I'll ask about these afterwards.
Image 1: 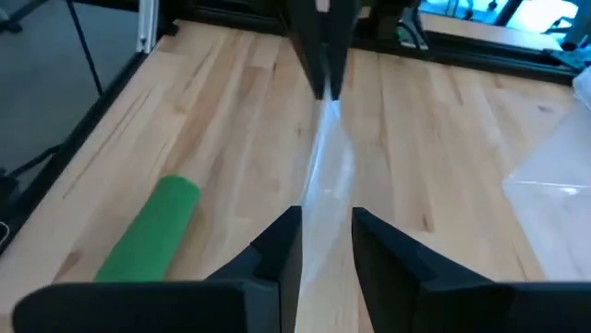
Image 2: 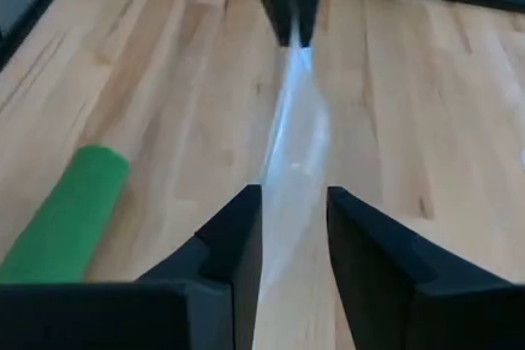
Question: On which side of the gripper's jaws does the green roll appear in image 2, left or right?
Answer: Left.

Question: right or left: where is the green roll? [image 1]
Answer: Left.

